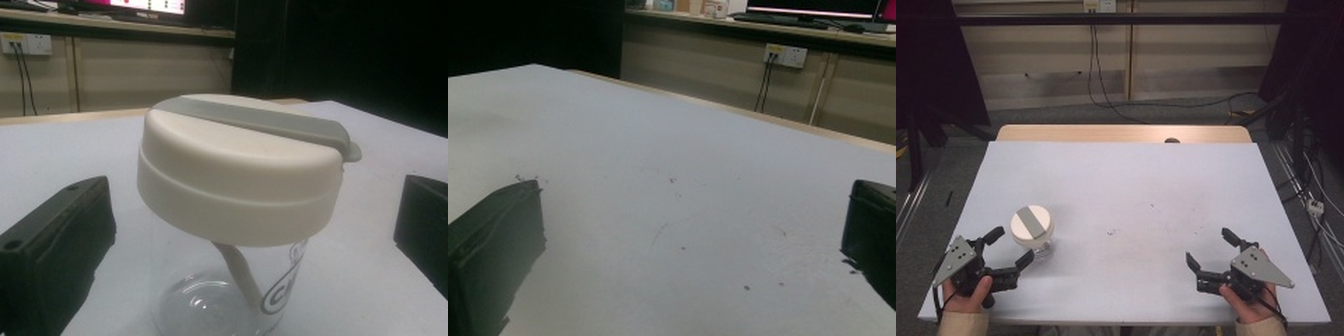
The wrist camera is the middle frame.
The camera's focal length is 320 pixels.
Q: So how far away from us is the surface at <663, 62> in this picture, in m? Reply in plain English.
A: The surface at <663, 62> appears at a camera distance of 1.653 metres.
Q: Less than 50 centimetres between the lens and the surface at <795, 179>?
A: yes
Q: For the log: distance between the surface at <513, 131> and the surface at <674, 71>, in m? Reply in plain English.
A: The direct distance between the surface at <513, 131> and the surface at <674, 71> works out to 1.389 metres.
